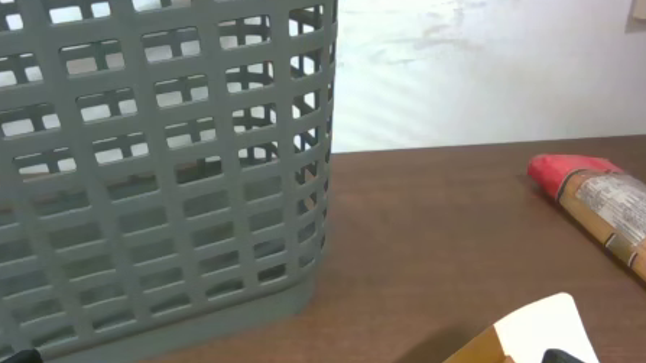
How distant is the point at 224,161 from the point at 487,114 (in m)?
0.443

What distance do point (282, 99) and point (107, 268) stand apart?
0.144m

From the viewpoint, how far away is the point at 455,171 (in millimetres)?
558

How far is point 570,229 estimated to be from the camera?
43.3 cm

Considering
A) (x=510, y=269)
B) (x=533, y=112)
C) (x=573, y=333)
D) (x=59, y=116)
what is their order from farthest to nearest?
(x=533, y=112)
(x=510, y=269)
(x=573, y=333)
(x=59, y=116)

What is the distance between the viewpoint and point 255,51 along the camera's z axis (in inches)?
9.25

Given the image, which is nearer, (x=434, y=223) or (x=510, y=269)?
(x=510, y=269)

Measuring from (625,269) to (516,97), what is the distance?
0.281 meters

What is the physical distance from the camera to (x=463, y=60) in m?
0.579

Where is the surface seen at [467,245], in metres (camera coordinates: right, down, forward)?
(0.128, 0.057, 0.424)

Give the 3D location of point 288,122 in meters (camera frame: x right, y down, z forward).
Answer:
(-0.020, -0.033, 0.265)

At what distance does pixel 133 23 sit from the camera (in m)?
0.206

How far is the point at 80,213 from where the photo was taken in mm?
242

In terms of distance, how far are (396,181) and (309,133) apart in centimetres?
27.0

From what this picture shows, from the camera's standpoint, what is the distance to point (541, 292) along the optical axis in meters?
0.361

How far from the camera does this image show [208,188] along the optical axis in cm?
26.7

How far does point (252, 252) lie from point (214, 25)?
147 millimetres

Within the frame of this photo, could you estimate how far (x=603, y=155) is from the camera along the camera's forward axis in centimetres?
57.0

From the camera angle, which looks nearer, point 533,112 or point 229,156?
point 229,156

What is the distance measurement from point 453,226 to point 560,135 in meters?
0.267

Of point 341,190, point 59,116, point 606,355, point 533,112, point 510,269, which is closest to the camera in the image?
point 59,116

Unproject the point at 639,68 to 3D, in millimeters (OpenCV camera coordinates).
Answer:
(374, -133, 579)

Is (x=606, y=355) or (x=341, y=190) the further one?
(x=341, y=190)
